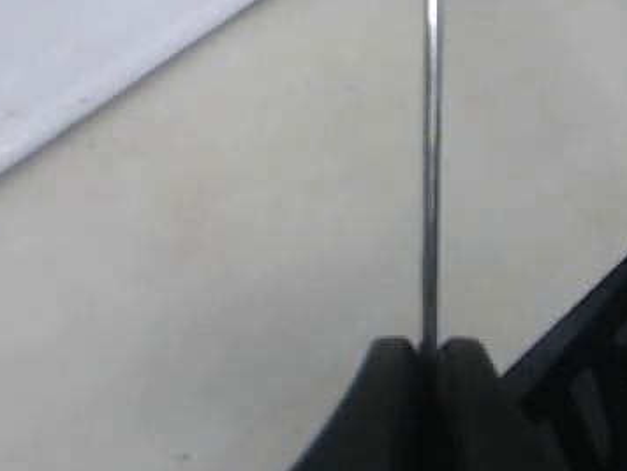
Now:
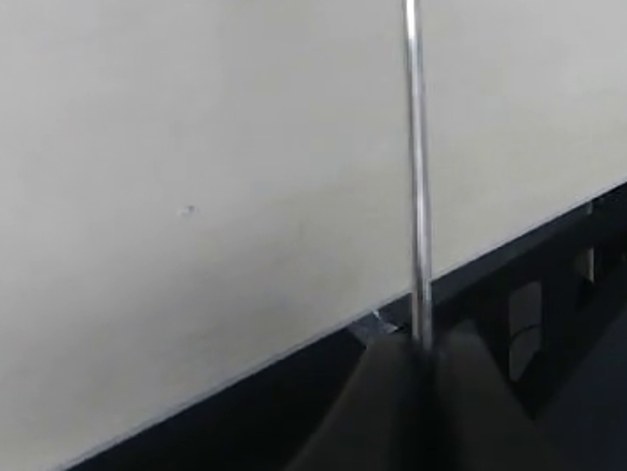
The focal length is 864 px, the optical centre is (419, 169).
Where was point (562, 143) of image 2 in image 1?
[535, 260]
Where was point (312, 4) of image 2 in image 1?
[246, 241]
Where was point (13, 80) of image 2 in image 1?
out of view
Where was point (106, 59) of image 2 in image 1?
[71, 365]
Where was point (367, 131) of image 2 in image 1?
[333, 327]
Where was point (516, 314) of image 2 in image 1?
[582, 409]
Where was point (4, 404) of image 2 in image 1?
out of view
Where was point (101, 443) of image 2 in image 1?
out of view
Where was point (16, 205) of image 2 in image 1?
out of view
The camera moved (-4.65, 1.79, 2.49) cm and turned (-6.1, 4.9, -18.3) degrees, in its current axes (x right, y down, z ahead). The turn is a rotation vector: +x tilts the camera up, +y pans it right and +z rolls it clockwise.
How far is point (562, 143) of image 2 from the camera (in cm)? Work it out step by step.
Same point in image 1: (535, 260)
Lens distortion: small
Corrected for the turn = (535, 260) rotated by (6.1, -4.9, 18.3) degrees = (442, 189)
Disparity in x = 442 - 562 = -120 px
Pixels from centre = 442 - 419 = 23 px
Depth = (focal length · move right - pixels from centre · move ahead) / disparity = (864 · (-4.65) - 23 · 2.49) / (-120) = (-4017.6 - 57.27) / (-120) = -4074.87 / (-120) = 34.0 cm
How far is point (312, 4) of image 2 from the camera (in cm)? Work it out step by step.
Same point in image 1: (246, 241)
Lens distortion: small
Corrected for the turn = (246, 241) rotated by (6.1, -4.9, 18.3) degrees = (169, 80)
Disparity in x = 169 - 312 = -143 px
Pixels from centre = 169 - 419 = -250 px
Depth = (focal length · move right - pixels from centre · move ahead) / disparity = (864 · (-4.65) - (-250) · 2.49) / (-143) = (-4017.6 - (-622.5)) / (-143) = -3395.1 / (-143) = 23.7 cm
